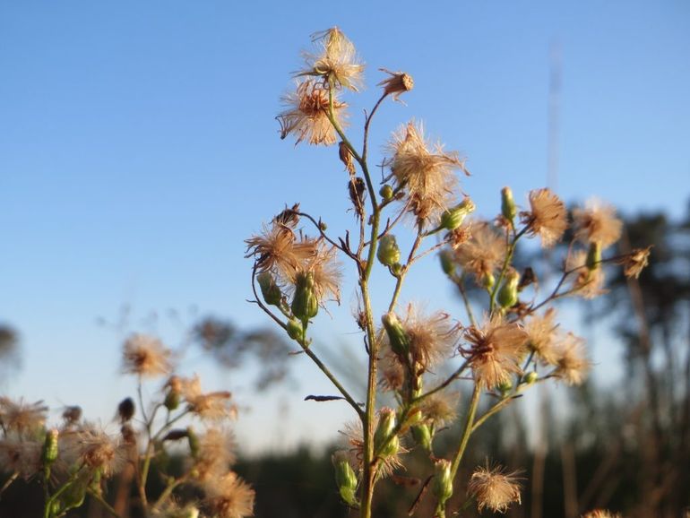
Operator: Report the depth value at the dried seed head at (423,172).
Robot: about 13.8 cm
Operator: Depth difference? the point at (608,218) vs. the small green seed capsule at (305,297).
Robot: about 4.1 cm
Operator: depth of the green flower bud at (345,478)
Robot: about 13.6 cm
Operator: does the camera sit more than 30 cm from the point at (286,293)
Write 1 for yes and 0 for no.
Robot: 0
Operator: Of the point at (202,408) and the point at (268,258), which one is farther from the camera?
Robot: the point at (202,408)
Operator: How distant is the small green seed capsule at (305,297) from the point at (202,408)?
Robot: about 4.9 cm
